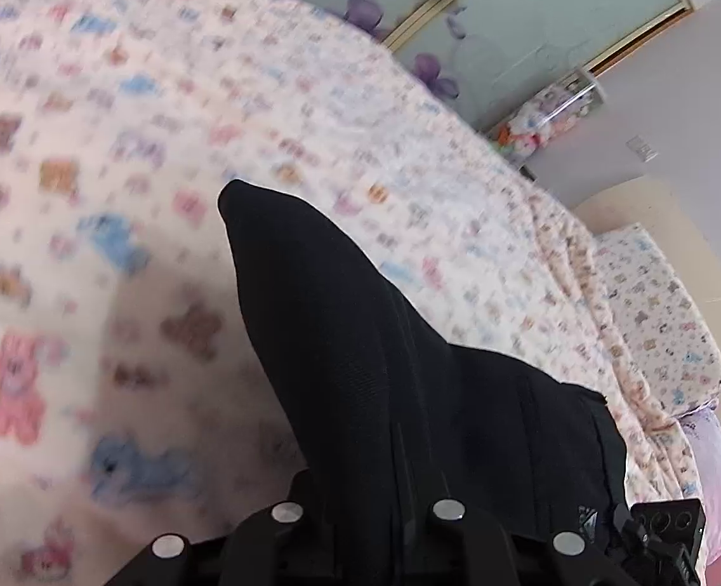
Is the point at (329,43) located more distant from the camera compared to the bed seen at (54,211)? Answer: Yes
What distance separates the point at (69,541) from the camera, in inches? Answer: About 4 inches
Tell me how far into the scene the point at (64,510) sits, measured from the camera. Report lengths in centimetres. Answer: About 11 centimetres
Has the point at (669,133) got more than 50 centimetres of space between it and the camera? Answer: Yes
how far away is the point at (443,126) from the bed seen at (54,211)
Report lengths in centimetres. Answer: About 95 centimetres
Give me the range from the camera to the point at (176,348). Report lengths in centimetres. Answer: About 19 centimetres
